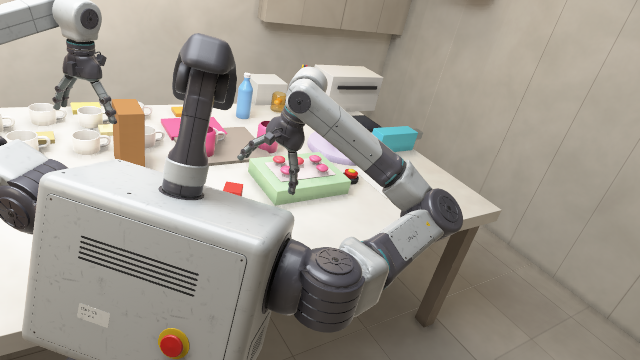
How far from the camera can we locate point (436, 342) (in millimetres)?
2035

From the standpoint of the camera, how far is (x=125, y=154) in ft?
4.704

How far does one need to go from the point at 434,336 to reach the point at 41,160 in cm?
187.6

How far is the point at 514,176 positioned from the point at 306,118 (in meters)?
2.394

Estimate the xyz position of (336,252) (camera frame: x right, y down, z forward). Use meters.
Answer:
(0.026, 0.114, 0.663)

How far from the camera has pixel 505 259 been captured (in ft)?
9.061

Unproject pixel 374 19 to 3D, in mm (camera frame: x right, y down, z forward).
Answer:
(427, -1257, 3306)

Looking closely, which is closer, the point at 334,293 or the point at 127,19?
the point at 334,293

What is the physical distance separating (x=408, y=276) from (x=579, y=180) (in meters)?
1.161

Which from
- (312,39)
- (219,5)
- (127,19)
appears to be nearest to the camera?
(127,19)

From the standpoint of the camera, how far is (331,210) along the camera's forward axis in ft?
4.995

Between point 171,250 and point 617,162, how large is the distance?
2.529 meters

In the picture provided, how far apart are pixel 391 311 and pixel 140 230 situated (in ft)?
5.893

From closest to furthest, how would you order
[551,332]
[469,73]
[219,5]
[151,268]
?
[151,268]
[551,332]
[219,5]
[469,73]

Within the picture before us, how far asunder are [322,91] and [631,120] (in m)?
2.147

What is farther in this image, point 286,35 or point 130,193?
point 286,35

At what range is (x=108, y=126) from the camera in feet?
5.566

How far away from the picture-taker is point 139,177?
0.675 meters

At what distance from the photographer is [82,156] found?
1504 millimetres

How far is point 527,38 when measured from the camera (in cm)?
264.7

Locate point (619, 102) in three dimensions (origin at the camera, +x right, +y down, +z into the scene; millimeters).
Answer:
(1609, -416, 2268)

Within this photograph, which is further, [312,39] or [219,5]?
[312,39]

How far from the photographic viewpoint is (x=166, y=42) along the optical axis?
2.707 meters
